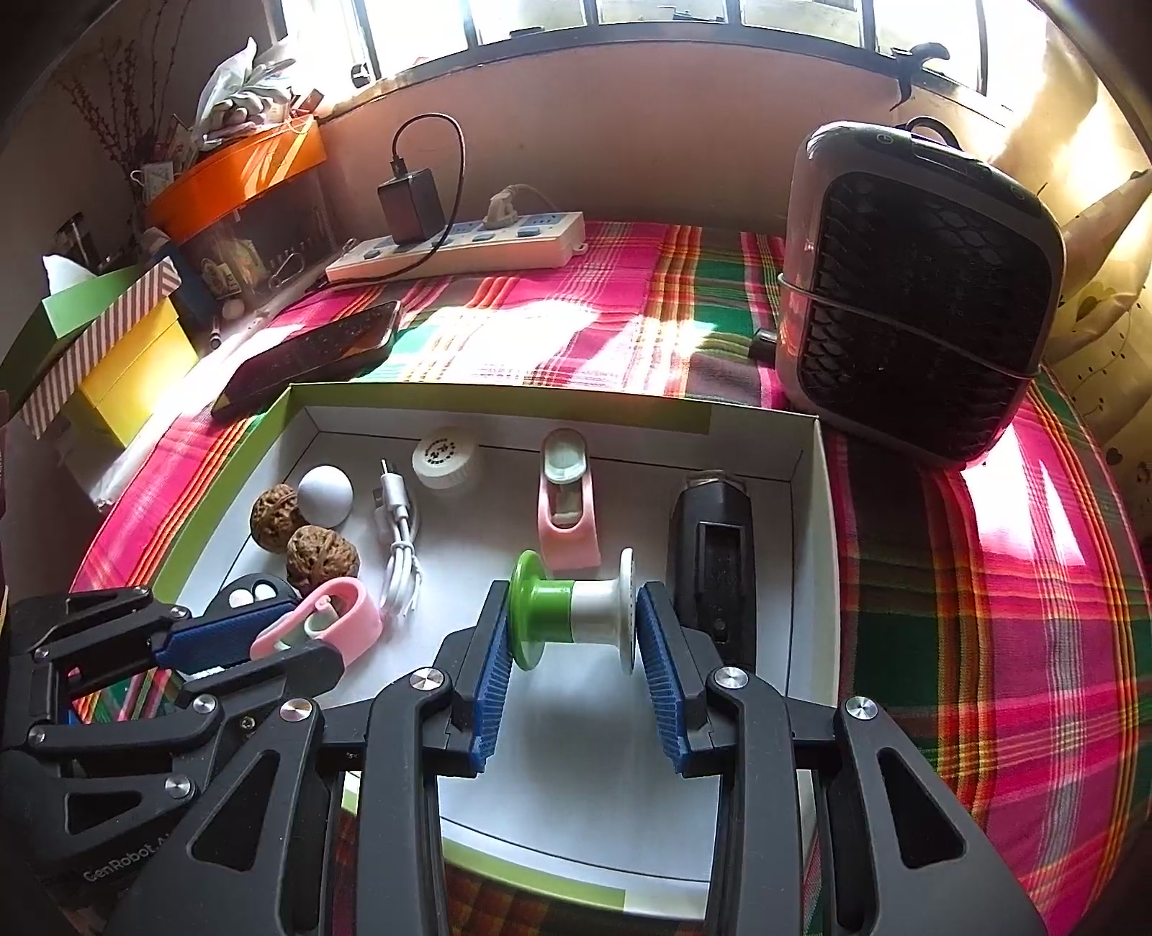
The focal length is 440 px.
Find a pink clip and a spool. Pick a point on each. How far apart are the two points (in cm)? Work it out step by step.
Pink clip: at (566, 515), depth ≈ 14.1 cm
Spool: at (546, 609), depth ≈ 10.6 cm
Difference across the image ≈ 2.1 cm
Depth difference = 14.1 − 10.6 = 3.5 cm
Distance = √(difference across the image² + depth difference²) = √(2.1² + 3.5²) = 4.1 cm
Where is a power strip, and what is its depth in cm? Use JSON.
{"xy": [541, 242], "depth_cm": 29.7}
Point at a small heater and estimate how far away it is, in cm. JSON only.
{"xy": [921, 277], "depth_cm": 10.2}
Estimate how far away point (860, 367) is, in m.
0.14
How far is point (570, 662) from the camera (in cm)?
12.9
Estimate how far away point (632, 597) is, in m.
0.10
